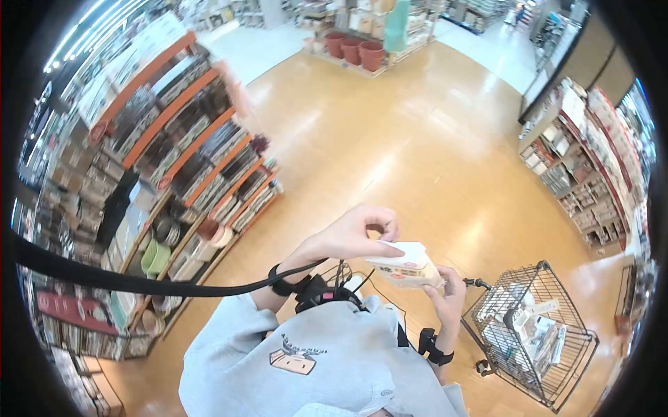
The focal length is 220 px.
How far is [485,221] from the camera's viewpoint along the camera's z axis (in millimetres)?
1431

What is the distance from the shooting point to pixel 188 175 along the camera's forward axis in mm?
876

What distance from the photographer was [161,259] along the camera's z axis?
1115 mm

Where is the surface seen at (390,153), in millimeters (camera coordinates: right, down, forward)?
(418, -472, 1674)

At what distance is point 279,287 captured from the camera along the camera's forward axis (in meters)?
0.33

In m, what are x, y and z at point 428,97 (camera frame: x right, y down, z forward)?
(0.969, -1.239, 1.956)

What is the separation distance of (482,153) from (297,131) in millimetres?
1786

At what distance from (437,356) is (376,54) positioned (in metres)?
2.71

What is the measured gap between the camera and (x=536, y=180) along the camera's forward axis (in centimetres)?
155.2

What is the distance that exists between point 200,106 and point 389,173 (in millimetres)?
1393

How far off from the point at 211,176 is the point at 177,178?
198 millimetres

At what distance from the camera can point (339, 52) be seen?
211.6 cm

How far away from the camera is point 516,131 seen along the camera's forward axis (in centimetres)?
185.1

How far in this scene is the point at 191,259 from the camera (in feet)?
4.34

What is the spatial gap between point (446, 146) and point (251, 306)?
1.91 meters

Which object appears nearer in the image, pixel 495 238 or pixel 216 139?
pixel 216 139

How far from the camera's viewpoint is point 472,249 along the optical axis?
1.41 metres

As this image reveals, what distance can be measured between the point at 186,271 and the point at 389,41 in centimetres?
274.7

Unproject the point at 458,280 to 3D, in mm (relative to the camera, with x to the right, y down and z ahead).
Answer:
(219, 128, 334)
